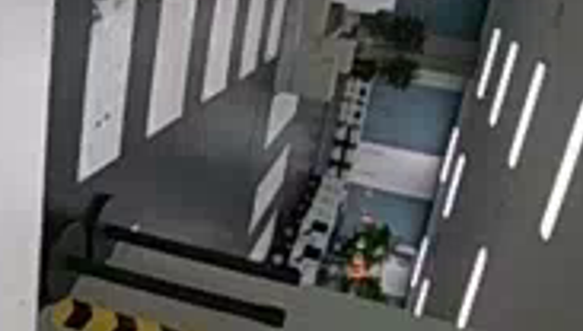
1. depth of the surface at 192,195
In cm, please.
The camera is 449.7 cm from the surface at 192,195.
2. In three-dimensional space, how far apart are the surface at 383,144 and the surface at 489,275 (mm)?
Roughly 7704 mm.
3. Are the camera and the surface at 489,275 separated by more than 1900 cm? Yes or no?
No.
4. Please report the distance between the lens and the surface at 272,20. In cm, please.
Maybe 579.8 cm.
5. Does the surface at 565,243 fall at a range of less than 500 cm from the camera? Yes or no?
No.
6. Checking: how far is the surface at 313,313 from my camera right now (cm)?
I'd say 305.7 cm.
